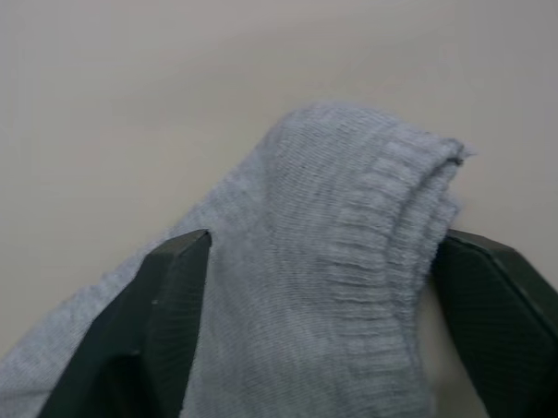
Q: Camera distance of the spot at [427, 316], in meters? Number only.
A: 0.087
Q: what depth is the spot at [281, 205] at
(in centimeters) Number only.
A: 9.4
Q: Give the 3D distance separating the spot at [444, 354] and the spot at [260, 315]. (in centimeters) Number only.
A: 4.6
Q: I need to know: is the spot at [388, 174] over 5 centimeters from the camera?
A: yes
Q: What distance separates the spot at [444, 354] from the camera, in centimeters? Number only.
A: 8.8
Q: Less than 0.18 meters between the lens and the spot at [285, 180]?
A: yes
